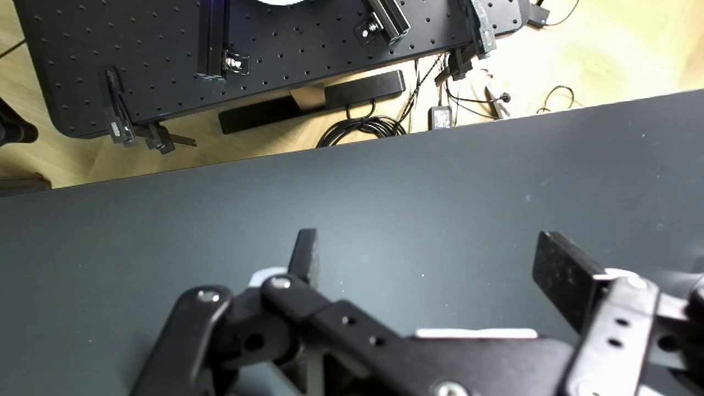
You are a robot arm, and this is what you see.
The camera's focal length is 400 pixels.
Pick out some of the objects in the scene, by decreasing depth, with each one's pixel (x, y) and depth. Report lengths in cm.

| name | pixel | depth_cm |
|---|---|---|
| coiled black cable | [381, 126] | 131.7 |
| black power adapter | [440, 116] | 131.2 |
| black perforated metal board | [153, 44] | 54.7 |
| black metal bar | [479, 24] | 54.1 |
| black clamp | [121, 129] | 53.7 |
| black metal bar | [120, 126] | 53.6 |
| black clamp | [386, 18] | 53.3 |
| black metal bar | [223, 36] | 53.0 |
| black clamp | [215, 60] | 52.9 |
| black metal bar | [203, 54] | 52.5 |

